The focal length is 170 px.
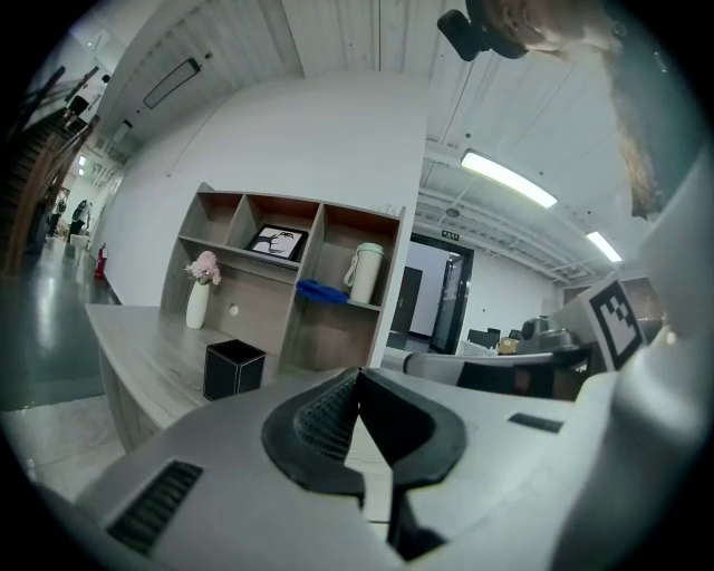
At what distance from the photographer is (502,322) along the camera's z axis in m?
2.849

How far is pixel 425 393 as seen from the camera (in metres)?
0.065

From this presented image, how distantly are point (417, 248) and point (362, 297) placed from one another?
3.740 m

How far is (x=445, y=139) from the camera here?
1.347 m

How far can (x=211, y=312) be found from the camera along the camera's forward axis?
0.594 m

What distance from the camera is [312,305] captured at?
58.7 cm

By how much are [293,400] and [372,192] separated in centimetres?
72.6

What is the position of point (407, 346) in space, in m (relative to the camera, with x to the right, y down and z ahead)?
(1.097, 1.270, 3.314)

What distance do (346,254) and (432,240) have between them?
3.250 m

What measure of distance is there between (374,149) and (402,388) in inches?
35.94

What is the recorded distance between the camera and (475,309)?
294.3cm

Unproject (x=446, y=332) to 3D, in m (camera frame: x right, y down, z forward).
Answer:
(1.959, 1.015, 3.272)

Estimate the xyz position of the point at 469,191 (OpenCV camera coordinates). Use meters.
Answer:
(1.625, -1.349, 1.948)

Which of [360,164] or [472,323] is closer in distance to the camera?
[360,164]

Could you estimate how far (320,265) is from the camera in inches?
23.45

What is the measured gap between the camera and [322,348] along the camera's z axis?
0.569 meters

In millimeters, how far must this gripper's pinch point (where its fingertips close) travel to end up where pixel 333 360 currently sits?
509

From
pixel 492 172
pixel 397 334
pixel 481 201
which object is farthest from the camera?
pixel 397 334

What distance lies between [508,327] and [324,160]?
14.135 feet

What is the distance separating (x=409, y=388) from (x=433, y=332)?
13.459 ft

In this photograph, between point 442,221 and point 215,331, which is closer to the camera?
point 215,331

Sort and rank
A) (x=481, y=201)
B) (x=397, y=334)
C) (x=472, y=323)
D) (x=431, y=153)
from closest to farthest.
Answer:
(x=431, y=153) < (x=481, y=201) < (x=472, y=323) < (x=397, y=334)

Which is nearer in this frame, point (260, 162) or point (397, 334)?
point (260, 162)

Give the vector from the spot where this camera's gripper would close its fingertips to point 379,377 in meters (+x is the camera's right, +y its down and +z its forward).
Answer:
(0.007, 0.001, -0.019)

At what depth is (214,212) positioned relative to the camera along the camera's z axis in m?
0.634

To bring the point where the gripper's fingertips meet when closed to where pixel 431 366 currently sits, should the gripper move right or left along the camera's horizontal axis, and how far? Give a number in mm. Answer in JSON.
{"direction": "right", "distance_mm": 41}

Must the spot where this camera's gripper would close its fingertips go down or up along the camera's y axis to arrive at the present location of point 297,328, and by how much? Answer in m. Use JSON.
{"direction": "down", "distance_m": 0.091}
